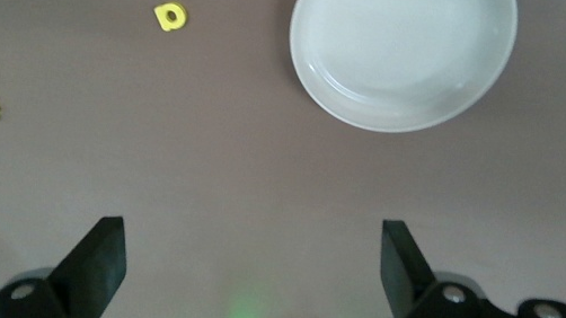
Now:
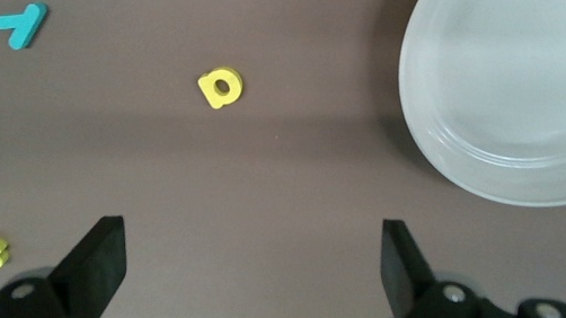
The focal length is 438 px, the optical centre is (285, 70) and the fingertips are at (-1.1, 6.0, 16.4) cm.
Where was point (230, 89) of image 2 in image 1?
[177, 18]
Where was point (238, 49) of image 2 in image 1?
out of view
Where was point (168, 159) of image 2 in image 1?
[127, 62]
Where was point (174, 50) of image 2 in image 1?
out of view
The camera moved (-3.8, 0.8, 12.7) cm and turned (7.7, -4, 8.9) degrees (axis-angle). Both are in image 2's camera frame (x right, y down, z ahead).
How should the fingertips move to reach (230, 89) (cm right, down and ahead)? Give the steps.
Same point in image 1: (177, 18)
Lens distortion: small
Corrected for the turn = (177, 18) rotated by (-7.7, 4, -8.9) degrees = (207, 92)
Disparity in x = 207 - 230 = -23 px
Pixels from centre = 207 - 285 = -78 px
Depth = (focal length * move right - pixels from centre * move ahead) / disparity = (438 * (-3.8) - (-78) * 12.7) / (-23) = (-1664.4 - (-990.6)) / (-23) = -673.8 / (-23) = 29.3 cm
Right of the camera = (x - centre x) * depth / focal length = (230 - 285) * 29.3 / 438 = -3.7 cm
Down from the camera = (y - centre y) * depth / focal length = (89 - 70) * 29.3 / 438 = 1.3 cm
From the fingertips = (right, down, depth) - fingertips = (-3.7, 1.3, 29.3) - (-1.1, 6.0, 16.4) = (-2.6, -4.7, 12.9) cm
If I closed now, would that point be between the fingertips? no
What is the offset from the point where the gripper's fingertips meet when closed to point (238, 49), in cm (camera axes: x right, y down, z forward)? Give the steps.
Same point in image 1: out of view, so can't triangulate
Estimated depth: about 28.5 cm
Right of the camera = (x - centre x) * depth / focal length = (238 - 285) * 28.5 / 438 = -3.1 cm
Down from the camera = (y - centre y) * depth / focal length = (49 - 70) * 28.5 / 438 = -1.4 cm
From the fingertips = (right, down, depth) - fingertips = (-3.1, -1.4, 28.5) - (-1.1, 6.0, 16.4) = (-2.0, -7.4, 12.1) cm
If I closed now, would that point be between the fingertips? no
